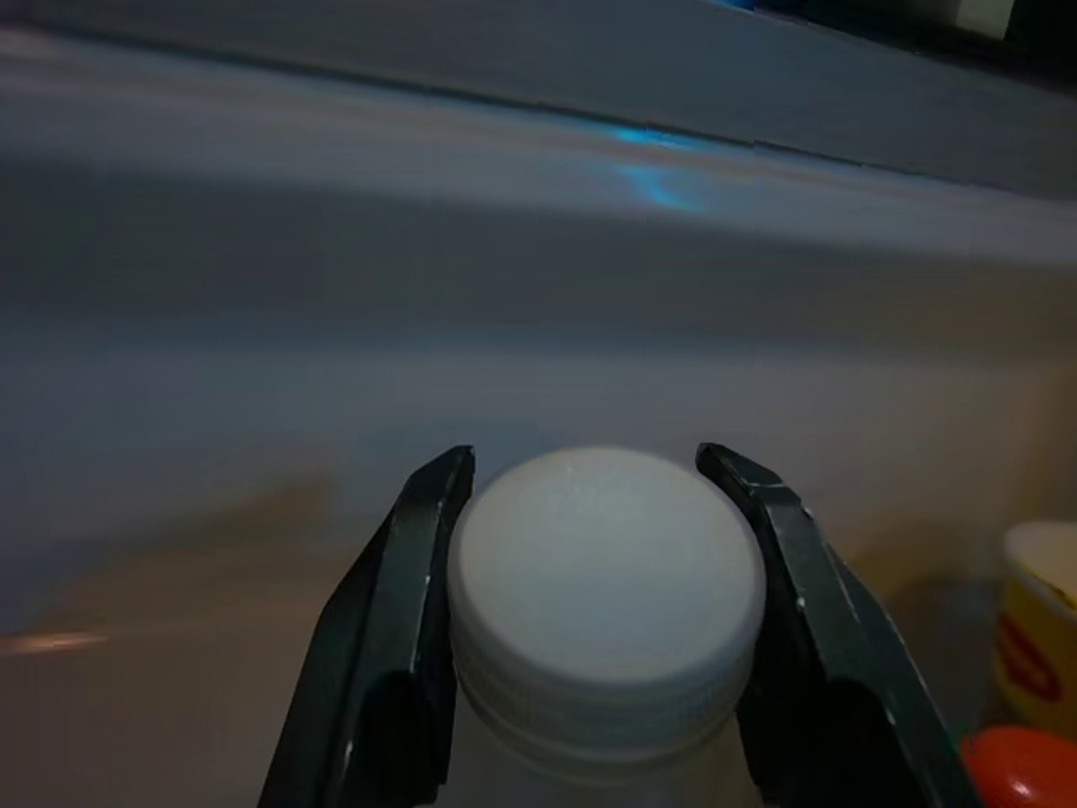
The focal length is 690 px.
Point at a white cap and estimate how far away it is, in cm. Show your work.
Position in the image: (608, 593)
Edges: (453, 614), (761, 614)
Apparent size = 761 − 453 = 308 px
Physical size ≈ 3.2 cm
Depth = focal length × physical size / apparent size = 690 × 3.2 / 308 = 7.2 cm
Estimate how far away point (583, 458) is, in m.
0.089
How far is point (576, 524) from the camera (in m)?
0.079
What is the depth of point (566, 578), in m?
0.073
